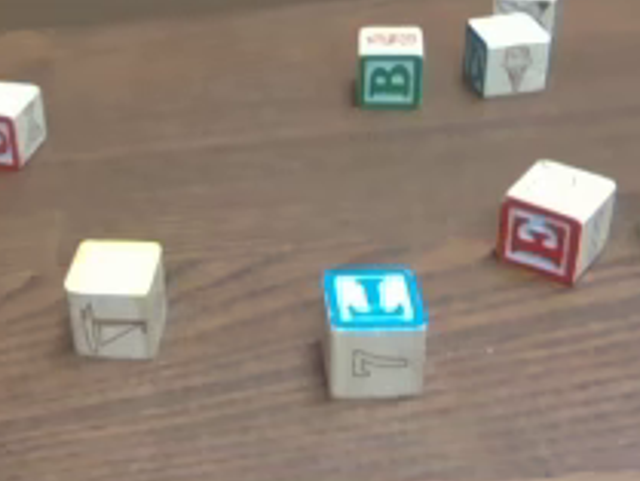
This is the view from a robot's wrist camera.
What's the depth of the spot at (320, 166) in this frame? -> 18.0 inches from the camera.
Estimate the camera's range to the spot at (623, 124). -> It's about 19.2 inches away.
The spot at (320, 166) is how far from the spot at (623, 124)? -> I get 5.5 inches.
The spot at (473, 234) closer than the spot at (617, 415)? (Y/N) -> N
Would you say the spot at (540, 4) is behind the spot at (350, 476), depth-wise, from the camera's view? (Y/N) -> Y
